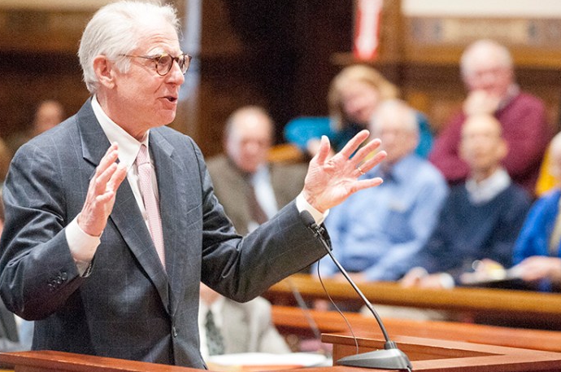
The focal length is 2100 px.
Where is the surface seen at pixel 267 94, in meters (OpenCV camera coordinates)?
(-0.11, -0.82, 18.86)

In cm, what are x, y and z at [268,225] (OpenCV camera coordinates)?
(-3, 9, 465)

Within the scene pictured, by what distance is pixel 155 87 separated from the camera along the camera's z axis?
4461mm

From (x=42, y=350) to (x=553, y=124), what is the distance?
9.83m

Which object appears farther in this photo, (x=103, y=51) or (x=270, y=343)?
(x=270, y=343)

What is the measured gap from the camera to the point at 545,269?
926 centimetres

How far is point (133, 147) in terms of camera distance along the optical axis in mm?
4590

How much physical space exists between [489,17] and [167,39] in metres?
10.5

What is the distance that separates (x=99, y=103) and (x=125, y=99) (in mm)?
153

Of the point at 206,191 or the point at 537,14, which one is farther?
the point at 537,14

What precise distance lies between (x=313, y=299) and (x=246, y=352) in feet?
5.03

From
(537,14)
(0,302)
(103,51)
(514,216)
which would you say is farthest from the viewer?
(537,14)

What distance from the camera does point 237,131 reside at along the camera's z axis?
12093 mm

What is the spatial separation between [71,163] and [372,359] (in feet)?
2.81

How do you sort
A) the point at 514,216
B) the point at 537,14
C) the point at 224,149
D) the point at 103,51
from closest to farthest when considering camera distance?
the point at 103,51 < the point at 514,216 < the point at 537,14 < the point at 224,149

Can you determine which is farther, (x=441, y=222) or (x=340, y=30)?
(x=340, y=30)

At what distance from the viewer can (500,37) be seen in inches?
580

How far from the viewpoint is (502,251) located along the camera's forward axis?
1023 cm

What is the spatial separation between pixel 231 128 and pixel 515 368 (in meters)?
7.99

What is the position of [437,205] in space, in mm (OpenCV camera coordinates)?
(793, 99, 10641)

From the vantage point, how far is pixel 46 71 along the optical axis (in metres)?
18.0

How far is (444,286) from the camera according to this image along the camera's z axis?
31.7 feet

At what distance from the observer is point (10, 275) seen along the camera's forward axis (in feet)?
13.6
